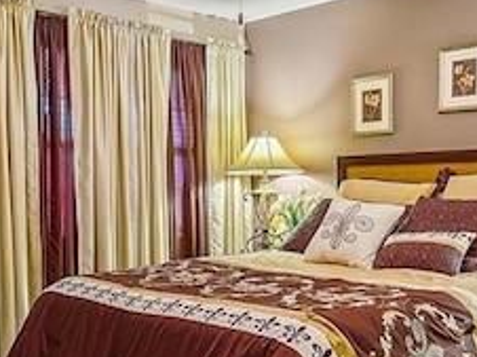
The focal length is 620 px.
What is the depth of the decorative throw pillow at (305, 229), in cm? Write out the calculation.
Edge pixels: (330, 198), (286, 251)
Real span ~ 40.4 cm
Span in pixels = sqrt((330 - 286)**2 + (251 - 198)**2) = 69 px
Depth = focal length * real span / span in pixels = 620 * 40.4 / 69 = 363.0 cm
